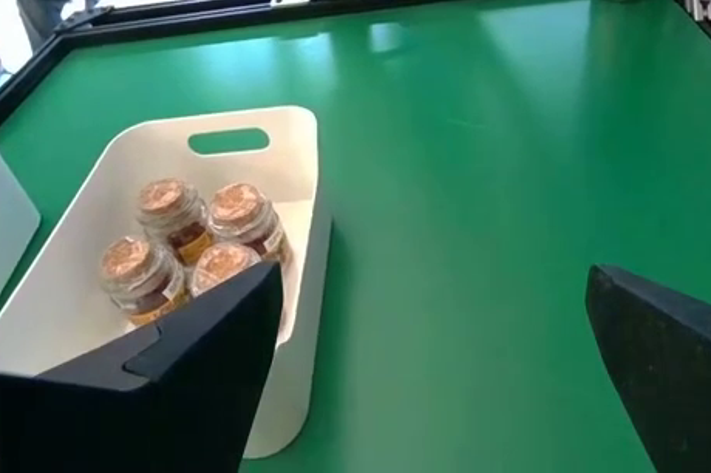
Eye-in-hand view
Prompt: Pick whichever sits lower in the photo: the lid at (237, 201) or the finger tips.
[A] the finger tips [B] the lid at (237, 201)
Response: A

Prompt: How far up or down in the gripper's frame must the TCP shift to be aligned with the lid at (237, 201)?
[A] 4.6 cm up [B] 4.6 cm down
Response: B

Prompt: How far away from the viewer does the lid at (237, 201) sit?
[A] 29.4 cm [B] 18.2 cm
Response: A

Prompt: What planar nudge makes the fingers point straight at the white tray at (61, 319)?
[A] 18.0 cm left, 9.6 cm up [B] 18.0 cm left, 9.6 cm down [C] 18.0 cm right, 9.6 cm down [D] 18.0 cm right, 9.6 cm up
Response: B

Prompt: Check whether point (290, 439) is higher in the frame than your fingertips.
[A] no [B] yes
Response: A

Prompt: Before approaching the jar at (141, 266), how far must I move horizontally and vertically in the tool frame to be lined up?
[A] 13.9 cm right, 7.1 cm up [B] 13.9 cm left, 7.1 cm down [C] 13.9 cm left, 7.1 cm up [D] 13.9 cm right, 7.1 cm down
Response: B

